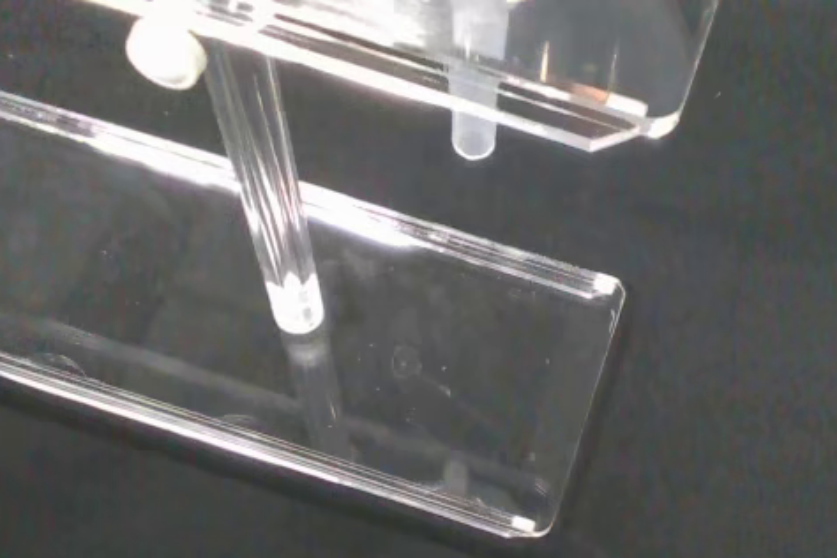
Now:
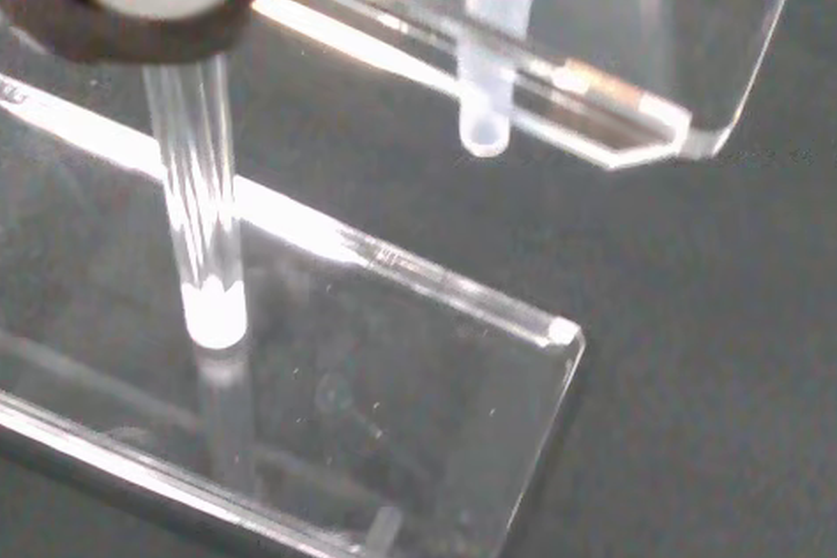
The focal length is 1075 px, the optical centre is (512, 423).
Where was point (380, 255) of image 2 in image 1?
[433, 235]
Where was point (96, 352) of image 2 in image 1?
[199, 349]
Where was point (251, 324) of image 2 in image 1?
[328, 309]
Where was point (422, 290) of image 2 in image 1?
[475, 262]
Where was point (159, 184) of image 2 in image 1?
[236, 196]
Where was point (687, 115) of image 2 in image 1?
[644, 105]
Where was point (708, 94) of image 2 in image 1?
[660, 87]
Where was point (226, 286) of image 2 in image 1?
[303, 280]
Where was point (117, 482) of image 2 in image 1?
[231, 459]
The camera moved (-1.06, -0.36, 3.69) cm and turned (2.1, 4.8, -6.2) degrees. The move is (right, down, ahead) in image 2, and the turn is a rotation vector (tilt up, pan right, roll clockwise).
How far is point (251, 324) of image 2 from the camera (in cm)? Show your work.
In image 1: (328, 309)
Lens distortion: small
Corrected for the turn = (328, 309) rotated by (-2.1, -4.8, 6.2) degrees = (246, 323)
Parallax in x = 246 − 251 = -5 px, too small to triangulate
Estimated depth ≈ 31.9 cm
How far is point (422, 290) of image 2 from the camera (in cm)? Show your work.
In image 1: (475, 262)
Lens distortion: small
Corrected for the turn = (475, 262) rotated by (-2.1, -4.8, 6.2) degrees = (400, 293)
Parallax in x = 400 − 422 = -22 px
Pixels from centre = 400 − 512 = -112 px
Depth = (focal length × move right − pixels from centre × move ahead) / parallax = (1075 × (-1.06) − (-112) × 3.69) / (-22) = (-1139.5 − (-413.28)) / (-22) = -726.22 / (-22) = 33.0 cm
